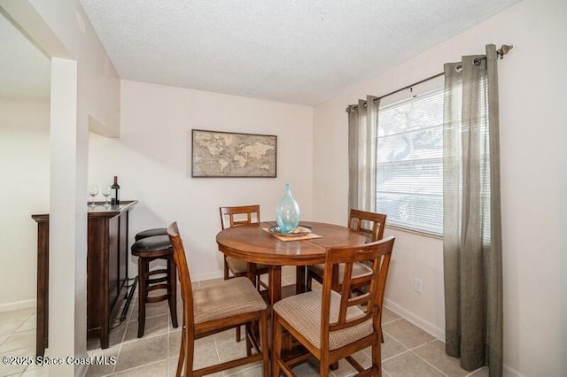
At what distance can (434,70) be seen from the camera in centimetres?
215

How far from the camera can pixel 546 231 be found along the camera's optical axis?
1.49m

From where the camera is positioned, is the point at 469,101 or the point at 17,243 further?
the point at 17,243

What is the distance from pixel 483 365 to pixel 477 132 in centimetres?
163

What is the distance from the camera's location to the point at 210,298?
5.01 feet

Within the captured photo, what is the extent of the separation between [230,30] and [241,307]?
2.01 metres

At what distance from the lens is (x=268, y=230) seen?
2.03 metres

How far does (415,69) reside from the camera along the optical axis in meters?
2.32

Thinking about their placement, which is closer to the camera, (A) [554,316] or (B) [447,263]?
(A) [554,316]

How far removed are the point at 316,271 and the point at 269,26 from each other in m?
1.98

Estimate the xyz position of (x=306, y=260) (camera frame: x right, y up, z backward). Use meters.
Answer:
(0.13, -0.41, -1.41)

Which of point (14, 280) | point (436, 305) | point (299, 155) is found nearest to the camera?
point (436, 305)

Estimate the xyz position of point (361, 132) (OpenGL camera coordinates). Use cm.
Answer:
(90, 65, -284)

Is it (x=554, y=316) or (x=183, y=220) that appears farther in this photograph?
(x=183, y=220)

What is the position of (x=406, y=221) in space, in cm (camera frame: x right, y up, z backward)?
(123, -33, -245)

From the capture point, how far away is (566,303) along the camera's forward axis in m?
1.41

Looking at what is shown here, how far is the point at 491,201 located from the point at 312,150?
261cm

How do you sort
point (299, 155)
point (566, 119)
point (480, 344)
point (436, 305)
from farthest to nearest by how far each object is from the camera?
1. point (299, 155)
2. point (436, 305)
3. point (480, 344)
4. point (566, 119)

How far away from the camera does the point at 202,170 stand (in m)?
3.22

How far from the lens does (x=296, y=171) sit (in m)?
3.85

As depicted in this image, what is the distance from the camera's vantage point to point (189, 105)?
3.17 m

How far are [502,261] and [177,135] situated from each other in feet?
11.2

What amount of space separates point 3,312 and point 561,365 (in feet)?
14.9
